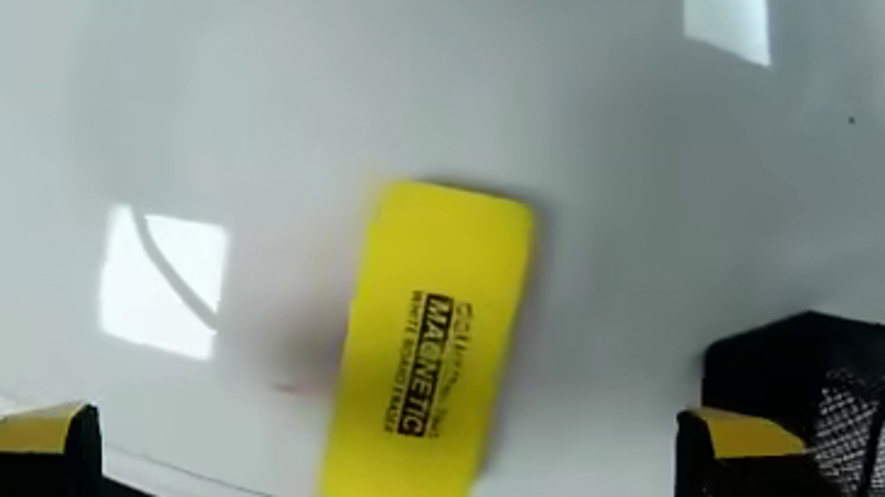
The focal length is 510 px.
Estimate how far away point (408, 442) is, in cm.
14.5
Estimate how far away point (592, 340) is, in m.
0.173
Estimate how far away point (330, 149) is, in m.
0.179
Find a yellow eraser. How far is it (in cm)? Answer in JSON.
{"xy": [442, 270], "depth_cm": 14.9}
